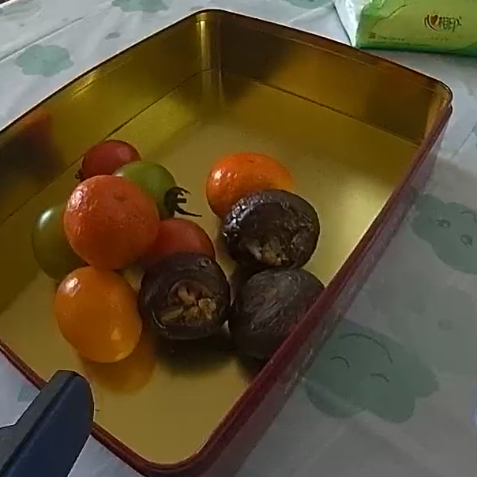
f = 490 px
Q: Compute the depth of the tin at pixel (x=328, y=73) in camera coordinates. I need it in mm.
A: 284 mm
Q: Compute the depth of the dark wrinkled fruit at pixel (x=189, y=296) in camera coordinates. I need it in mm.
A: 173 mm
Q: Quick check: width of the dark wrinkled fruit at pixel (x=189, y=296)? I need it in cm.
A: 3.5 cm
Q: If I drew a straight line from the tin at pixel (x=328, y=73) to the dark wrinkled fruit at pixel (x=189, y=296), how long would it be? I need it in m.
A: 0.176 m
